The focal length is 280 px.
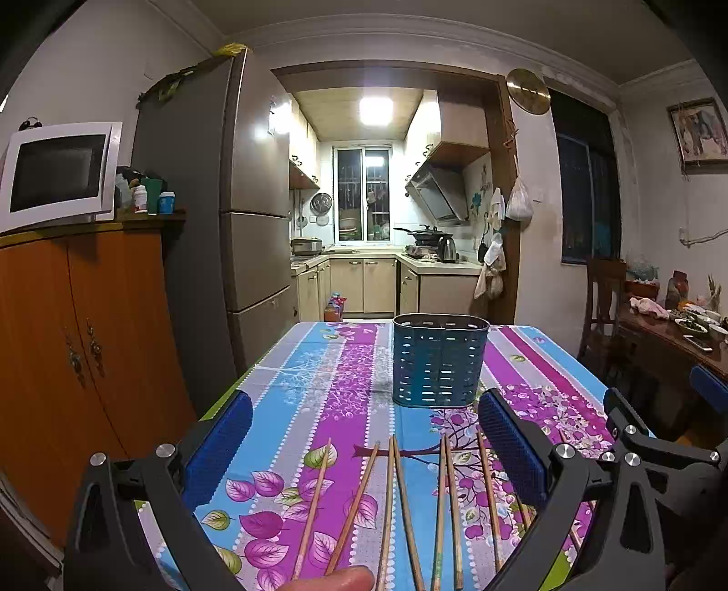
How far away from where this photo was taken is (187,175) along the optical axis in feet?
2.613

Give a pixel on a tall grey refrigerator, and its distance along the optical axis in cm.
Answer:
[255, 181], 94.8 cm

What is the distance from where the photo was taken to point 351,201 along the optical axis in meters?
3.569

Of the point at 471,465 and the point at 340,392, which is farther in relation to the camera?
the point at 340,392

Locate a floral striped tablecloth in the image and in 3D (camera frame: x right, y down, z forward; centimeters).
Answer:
(318, 363), at (-9.8, 11.9, 60.2)

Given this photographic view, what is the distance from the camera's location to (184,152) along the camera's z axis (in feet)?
2.545

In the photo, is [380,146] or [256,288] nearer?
[256,288]

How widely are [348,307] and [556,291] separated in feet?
7.627

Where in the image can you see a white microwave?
(59,175)

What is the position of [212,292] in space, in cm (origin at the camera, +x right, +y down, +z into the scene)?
(-53.6, -5.9, 89.5)

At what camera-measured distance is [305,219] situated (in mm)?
3497

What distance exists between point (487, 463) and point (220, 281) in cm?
93.0

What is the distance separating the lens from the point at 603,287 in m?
1.460

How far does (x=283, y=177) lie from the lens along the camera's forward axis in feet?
4.014

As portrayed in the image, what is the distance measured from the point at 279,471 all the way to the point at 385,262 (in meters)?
3.000

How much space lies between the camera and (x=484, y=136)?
1543 millimetres

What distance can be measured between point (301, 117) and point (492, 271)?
2.280 m

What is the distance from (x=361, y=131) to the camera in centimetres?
294.2

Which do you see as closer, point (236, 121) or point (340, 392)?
point (340, 392)

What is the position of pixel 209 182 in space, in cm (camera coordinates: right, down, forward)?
(-53.6, -44.6, 79.9)
